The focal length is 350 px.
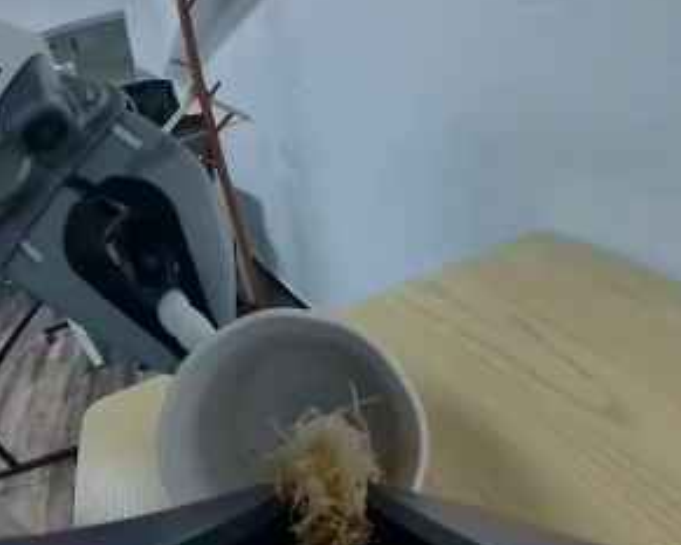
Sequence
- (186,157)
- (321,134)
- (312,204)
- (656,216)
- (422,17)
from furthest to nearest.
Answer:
(312,204), (321,134), (422,17), (656,216), (186,157)

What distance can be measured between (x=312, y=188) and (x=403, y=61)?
58.2cm

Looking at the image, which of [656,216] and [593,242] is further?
[593,242]

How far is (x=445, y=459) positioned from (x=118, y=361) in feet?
6.025

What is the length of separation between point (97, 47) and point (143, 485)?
383.0 cm

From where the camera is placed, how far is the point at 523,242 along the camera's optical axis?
44.3 cm

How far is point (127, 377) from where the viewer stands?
56.60 inches

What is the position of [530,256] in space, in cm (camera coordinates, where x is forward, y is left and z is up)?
(40.6, -23.3, 2.3)

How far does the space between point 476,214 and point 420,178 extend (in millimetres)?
148

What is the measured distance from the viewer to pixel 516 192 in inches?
19.78

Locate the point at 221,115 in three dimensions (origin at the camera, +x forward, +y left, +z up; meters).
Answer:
(1.101, 0.391, 0.526)

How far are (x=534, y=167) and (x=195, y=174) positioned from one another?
47.0 centimetres

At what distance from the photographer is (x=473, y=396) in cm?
23.2

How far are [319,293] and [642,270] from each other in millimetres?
1172

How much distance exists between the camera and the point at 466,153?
1.839 feet

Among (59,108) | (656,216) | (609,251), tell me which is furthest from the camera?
(609,251)

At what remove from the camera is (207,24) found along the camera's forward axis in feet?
4.869

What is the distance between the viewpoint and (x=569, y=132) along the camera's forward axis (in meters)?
0.395

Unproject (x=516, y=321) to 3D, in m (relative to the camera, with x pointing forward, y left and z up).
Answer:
(0.299, -0.159, -0.042)

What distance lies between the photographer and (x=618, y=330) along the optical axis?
26.6cm

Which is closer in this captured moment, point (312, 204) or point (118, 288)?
point (118, 288)

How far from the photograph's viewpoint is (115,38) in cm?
257.6
